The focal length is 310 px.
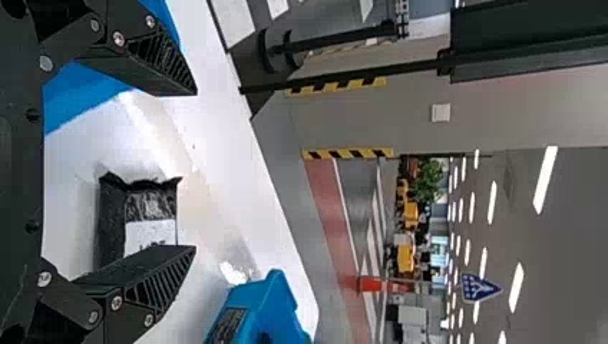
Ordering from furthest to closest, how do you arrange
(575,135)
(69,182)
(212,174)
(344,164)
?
(344,164) > (575,135) > (212,174) > (69,182)

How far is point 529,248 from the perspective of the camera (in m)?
4.92

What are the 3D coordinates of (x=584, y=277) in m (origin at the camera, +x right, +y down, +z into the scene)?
(3.057, 1.166, 3.361)

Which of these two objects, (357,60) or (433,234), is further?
(433,234)

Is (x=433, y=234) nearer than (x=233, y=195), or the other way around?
(x=233, y=195)

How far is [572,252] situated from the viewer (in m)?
3.62

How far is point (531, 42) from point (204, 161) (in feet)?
4.68

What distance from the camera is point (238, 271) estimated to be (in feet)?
1.61

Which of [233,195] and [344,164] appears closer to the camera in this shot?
[233,195]

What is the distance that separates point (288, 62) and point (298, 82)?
1159 mm

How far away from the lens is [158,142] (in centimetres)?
35.1

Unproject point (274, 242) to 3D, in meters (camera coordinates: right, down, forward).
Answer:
(-0.058, 0.142, 0.609)

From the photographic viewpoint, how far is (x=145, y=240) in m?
0.29

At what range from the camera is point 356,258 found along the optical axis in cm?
496.7

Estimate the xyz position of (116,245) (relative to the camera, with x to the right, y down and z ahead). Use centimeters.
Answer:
(-16.9, 6.8, 27.7)

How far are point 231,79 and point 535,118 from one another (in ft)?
7.71

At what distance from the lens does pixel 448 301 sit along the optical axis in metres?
9.41

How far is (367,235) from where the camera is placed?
597.9 centimetres

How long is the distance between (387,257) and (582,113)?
723.3 centimetres

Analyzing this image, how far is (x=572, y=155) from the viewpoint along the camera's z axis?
3579 millimetres

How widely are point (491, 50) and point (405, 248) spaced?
854.5 cm

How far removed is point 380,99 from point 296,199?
1.09 m

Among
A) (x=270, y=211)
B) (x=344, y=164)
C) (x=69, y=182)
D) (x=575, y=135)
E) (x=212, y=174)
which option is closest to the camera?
(x=69, y=182)
